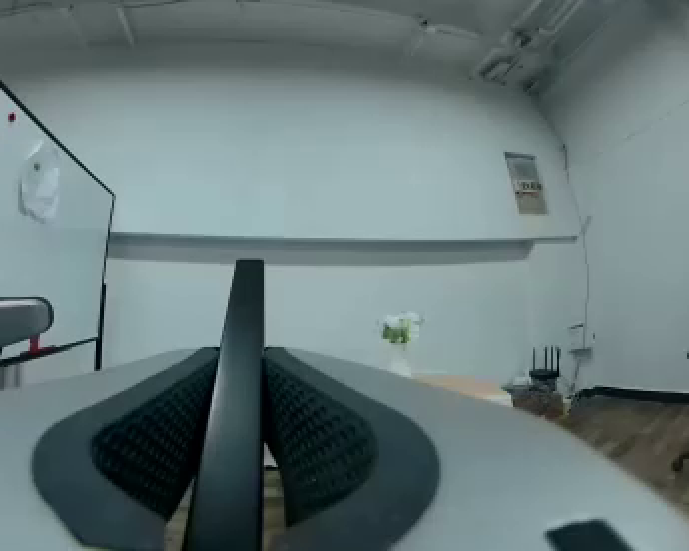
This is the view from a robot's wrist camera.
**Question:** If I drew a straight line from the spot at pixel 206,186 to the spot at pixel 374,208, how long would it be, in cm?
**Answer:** 108.6

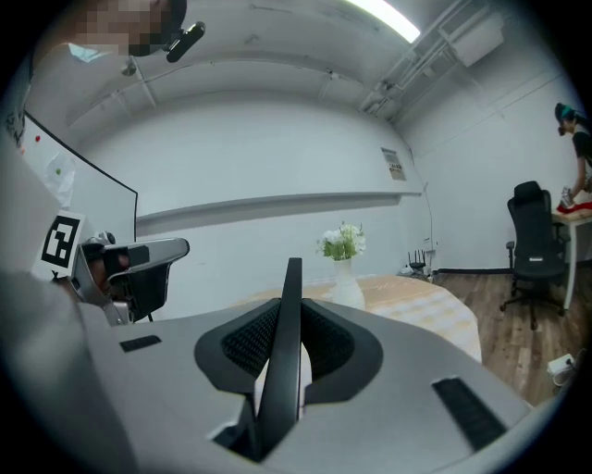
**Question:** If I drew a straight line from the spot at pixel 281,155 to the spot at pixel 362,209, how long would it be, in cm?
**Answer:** 111.5

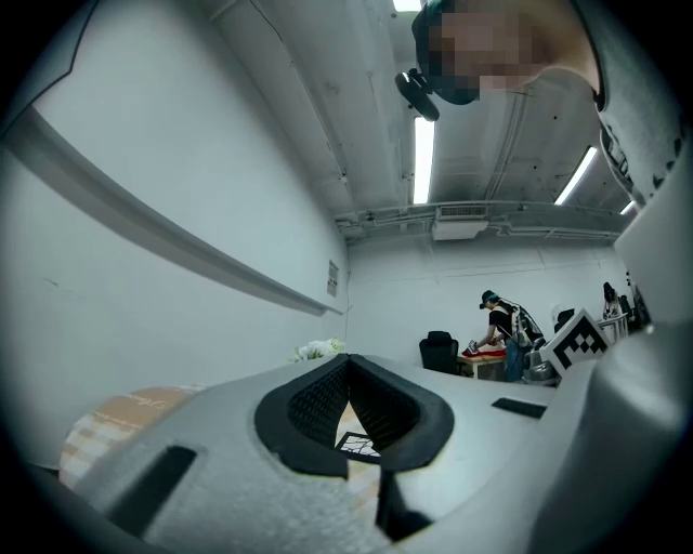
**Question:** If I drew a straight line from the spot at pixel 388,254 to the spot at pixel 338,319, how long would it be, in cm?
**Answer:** 161.2

